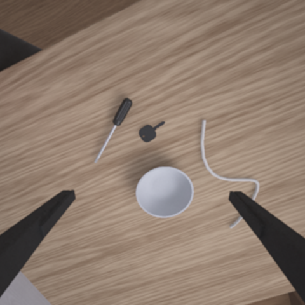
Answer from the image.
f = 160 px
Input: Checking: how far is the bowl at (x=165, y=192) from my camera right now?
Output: That's 30.4 centimetres.
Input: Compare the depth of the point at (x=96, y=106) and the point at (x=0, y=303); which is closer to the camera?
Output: The point at (x=96, y=106), by the look of it.
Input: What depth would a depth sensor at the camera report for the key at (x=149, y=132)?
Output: Somewhere near 27.0 centimetres.
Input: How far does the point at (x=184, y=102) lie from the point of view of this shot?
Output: The point at (x=184, y=102) sits about 25.9 centimetres away.
